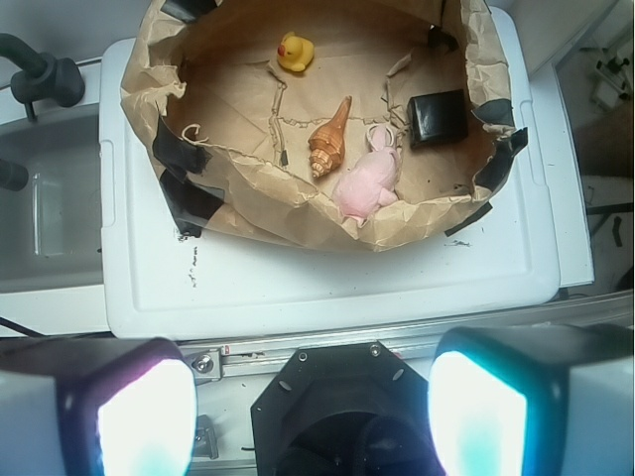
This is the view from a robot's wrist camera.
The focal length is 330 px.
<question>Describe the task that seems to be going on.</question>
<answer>The gripper seems to be positioned to pick up small objects from a brown paper container.</answer>
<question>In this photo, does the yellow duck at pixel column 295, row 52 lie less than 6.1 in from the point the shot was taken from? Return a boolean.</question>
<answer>false</answer>
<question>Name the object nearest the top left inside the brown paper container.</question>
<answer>It is a small yellow toy duck with an orange beak.</answer>
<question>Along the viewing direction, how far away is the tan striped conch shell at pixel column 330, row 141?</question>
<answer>10.6 in</answer>
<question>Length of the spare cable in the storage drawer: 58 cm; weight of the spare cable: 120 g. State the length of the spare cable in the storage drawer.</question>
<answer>The spare cable in the storage drawer is 58 cm long.</answer>
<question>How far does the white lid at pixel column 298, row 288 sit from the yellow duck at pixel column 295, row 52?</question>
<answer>8.2 in</answer>
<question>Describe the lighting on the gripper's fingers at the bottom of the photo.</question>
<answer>Very bright and overexposed, with a bluish tint.</answer>
